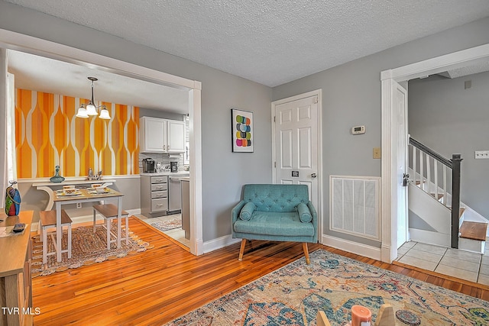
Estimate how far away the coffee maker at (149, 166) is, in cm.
532.0
